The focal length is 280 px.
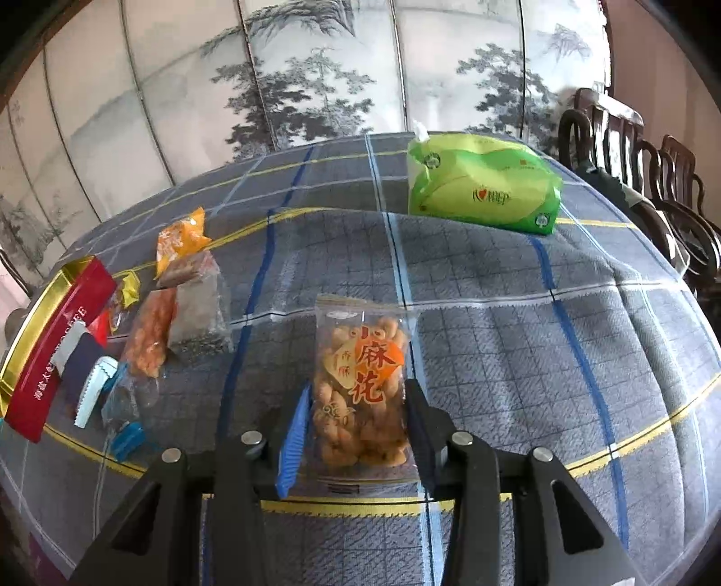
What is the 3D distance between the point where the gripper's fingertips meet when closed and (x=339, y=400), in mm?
22

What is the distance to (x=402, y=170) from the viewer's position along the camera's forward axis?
12.38 inches

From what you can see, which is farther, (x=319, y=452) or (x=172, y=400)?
(x=172, y=400)

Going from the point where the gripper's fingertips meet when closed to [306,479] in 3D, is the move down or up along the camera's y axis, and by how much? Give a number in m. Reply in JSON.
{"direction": "down", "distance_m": 0.037}

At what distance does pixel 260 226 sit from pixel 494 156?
0.216 m

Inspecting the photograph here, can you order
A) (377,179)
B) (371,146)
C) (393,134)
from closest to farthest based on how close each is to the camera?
(377,179) → (371,146) → (393,134)

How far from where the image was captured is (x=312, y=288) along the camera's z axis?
18.5 cm

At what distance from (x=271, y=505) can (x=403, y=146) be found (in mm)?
481

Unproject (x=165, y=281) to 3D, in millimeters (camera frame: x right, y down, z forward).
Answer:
(-156, -25, 188)

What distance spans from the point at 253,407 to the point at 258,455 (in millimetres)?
67

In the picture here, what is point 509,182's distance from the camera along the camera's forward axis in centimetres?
17.7

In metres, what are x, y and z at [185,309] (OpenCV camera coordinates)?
(-0.108, -0.002, 0.153)

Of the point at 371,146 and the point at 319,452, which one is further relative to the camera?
the point at 371,146

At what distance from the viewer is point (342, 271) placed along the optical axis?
191 millimetres

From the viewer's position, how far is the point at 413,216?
0.648 ft

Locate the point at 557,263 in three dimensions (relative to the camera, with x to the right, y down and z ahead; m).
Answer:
(0.144, -0.035, 0.156)

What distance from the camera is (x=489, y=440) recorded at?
106 mm

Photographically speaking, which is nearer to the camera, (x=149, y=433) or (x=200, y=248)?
(x=149, y=433)

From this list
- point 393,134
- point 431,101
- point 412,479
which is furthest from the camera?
point 431,101

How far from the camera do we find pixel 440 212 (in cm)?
20.4

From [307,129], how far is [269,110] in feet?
0.516

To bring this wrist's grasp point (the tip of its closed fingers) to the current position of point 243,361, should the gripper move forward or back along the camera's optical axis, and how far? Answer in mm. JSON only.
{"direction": "forward", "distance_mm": 24}

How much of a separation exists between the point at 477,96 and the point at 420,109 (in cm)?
24.3

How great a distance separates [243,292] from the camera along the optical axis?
0.194 metres

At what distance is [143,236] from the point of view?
32.6 cm

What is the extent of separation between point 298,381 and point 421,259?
0.365ft

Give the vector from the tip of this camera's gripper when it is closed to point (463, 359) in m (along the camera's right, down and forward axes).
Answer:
(0.056, -0.011, 0.006)
